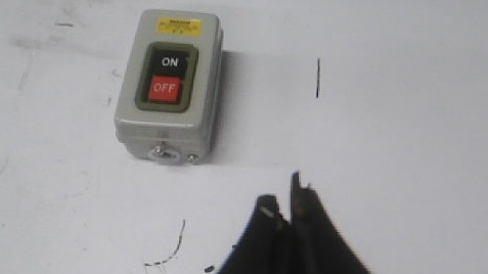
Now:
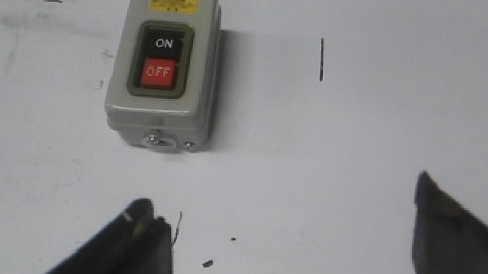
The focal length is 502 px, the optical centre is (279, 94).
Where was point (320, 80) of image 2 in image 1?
[316, 97]
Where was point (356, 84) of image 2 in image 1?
[350, 101]
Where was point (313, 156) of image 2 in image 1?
[310, 169]
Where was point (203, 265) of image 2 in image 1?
[205, 270]
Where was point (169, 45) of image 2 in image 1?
[174, 64]
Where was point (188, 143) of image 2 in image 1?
[192, 155]
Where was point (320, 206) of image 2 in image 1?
hidden
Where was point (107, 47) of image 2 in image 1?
[115, 67]
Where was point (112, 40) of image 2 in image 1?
[119, 61]
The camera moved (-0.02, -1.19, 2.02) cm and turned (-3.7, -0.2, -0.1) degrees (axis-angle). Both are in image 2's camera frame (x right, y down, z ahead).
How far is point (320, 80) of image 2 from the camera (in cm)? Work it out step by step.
Match in image 1: (316, 97)
Lens distortion: small
Without the rotation = (316, 97) rotated by (3.7, 0.2, 0.1) degrees = (318, 65)
Disparity in y = 65 - 80 = -15 px
Pixels from centre = 65 - 94 = -29 px
Depth = (focal length · move down - pixels from centre · move ahead) / disparity = (502 · (-1.19) - (-29) · 2.02) / (-15) = (-597.38 - (-58.58)) / (-15) = -538.8 / (-15) = 35.9 cm
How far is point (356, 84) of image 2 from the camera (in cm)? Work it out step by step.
Match in image 1: (350, 101)
Lens distortion: small
Without the rotation = (350, 101) rotated by (3.7, 0.2, 0.1) degrees = (352, 69)
Disparity in y = 69 - 84 = -15 px
Pixels from centre = 69 - 94 = -25 px
Depth = (focal length · move down - pixels from centre · move ahead) / disparity = (502 · (-1.19) - (-25) · 2.02) / (-15) = (-597.38 - (-50.5)) / (-15) = -546.88 / (-15) = 36.5 cm
